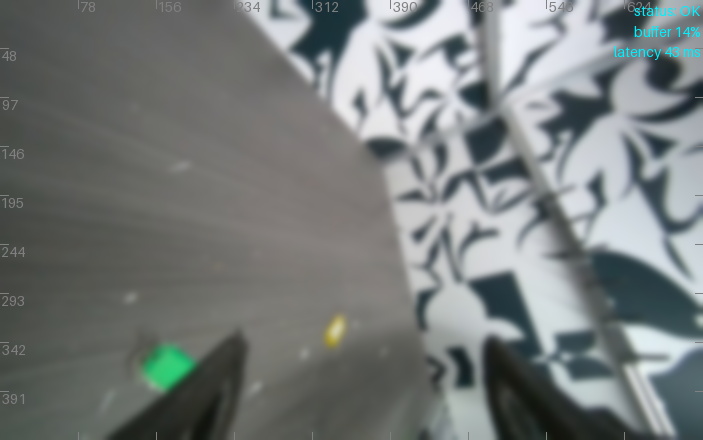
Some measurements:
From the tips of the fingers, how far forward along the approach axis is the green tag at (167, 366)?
5.4 cm
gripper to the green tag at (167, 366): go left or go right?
left
